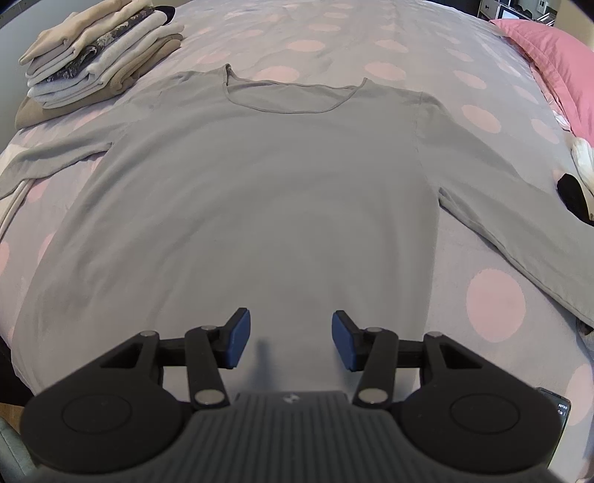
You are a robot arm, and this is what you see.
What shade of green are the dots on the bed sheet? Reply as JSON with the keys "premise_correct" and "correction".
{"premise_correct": false, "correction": "The dots on the sheet are pink, not green."}
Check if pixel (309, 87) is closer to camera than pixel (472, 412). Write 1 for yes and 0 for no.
0
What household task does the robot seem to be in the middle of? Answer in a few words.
Folding laundry
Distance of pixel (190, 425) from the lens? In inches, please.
1.8 inches
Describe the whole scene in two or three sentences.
A grey long-sleeved top is spread out flat on a bed covered with a pale sheet patterned with pink dots. A stack of folded fabric sits at the upper left, and a pink pillow or cushion is at the upper right. A black gripper with two blue-tipped fingers reaches in from the bottom of the view.
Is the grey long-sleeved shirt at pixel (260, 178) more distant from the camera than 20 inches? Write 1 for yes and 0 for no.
0
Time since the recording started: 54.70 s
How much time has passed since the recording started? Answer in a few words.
54.70 s
